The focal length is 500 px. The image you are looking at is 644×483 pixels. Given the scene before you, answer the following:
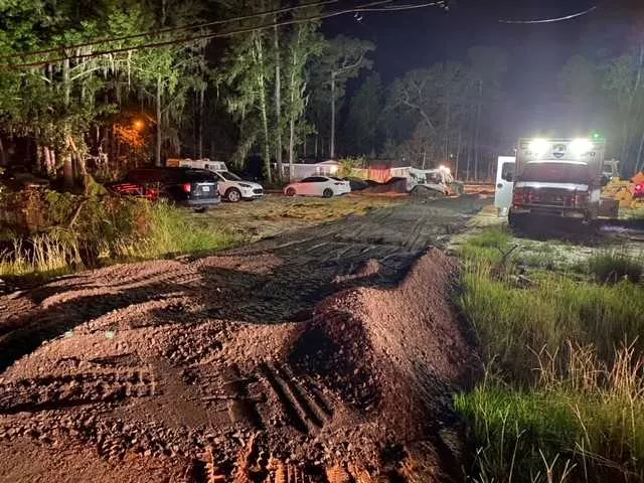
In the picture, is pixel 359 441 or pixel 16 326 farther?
pixel 16 326

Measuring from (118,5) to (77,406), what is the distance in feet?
76.7

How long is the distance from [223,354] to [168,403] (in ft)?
3.11

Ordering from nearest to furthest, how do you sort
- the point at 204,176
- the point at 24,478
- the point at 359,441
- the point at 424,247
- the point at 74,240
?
the point at 24,478 < the point at 359,441 < the point at 74,240 < the point at 424,247 < the point at 204,176

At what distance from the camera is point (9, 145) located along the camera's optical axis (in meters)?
34.9

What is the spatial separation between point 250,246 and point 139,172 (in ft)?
34.6

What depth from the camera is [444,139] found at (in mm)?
57688

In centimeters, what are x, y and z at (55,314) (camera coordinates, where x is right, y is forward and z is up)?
(-330, 618, -91)

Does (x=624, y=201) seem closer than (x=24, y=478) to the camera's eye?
No

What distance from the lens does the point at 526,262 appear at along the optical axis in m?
11.1

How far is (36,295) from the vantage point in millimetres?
6938

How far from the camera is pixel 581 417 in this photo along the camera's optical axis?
3906 mm

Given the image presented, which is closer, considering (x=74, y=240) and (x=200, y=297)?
(x=200, y=297)

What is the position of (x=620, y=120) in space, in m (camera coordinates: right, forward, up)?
(29.91, 49.91, 12.16)

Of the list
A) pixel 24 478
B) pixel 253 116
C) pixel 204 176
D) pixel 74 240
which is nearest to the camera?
pixel 24 478

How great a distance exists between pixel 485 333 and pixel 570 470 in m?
3.43

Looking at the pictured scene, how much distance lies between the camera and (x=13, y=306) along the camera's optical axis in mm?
6480

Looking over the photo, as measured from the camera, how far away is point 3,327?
5.73 metres

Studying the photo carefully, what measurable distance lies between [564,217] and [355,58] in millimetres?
38443

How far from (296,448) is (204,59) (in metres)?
38.7

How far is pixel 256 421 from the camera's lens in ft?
12.9

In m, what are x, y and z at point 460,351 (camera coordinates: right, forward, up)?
(1.69, 6.09, -1.35)

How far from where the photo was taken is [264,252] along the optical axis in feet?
37.5
